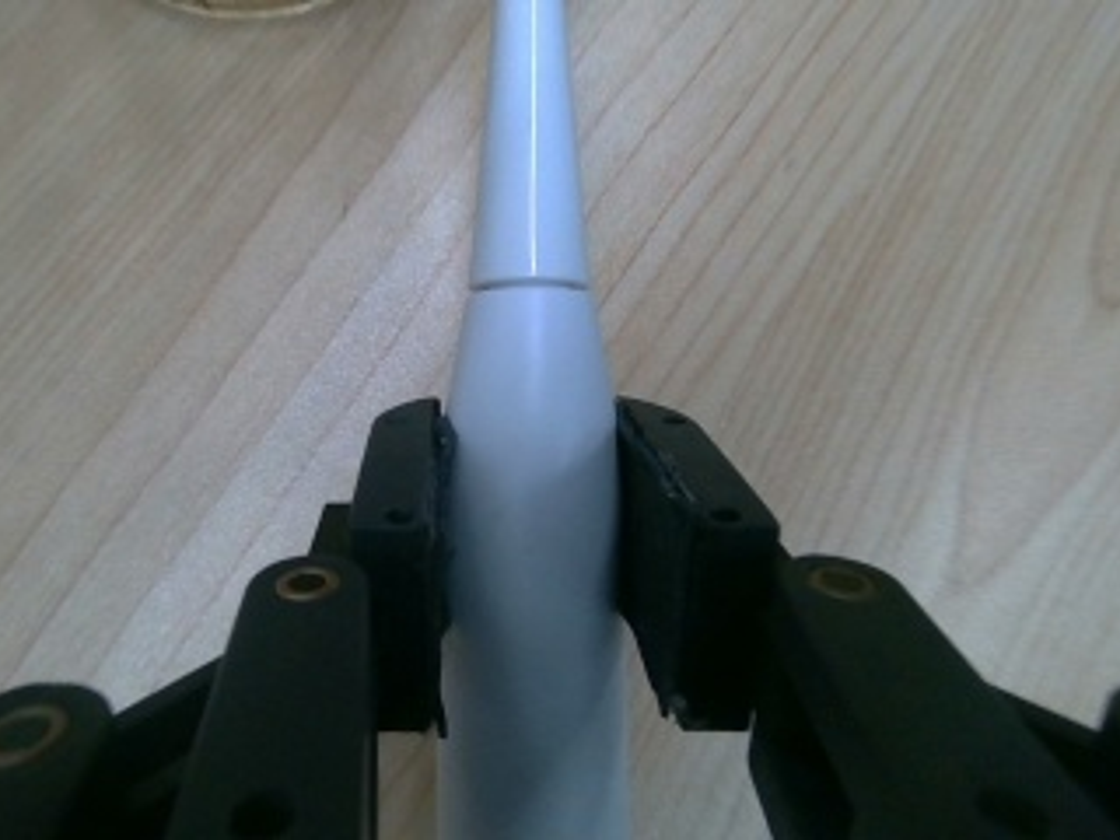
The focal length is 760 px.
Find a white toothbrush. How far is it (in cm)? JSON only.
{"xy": [530, 474], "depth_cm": 9.1}
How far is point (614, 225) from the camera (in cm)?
13.0
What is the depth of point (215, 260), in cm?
12.8
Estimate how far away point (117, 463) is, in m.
0.124
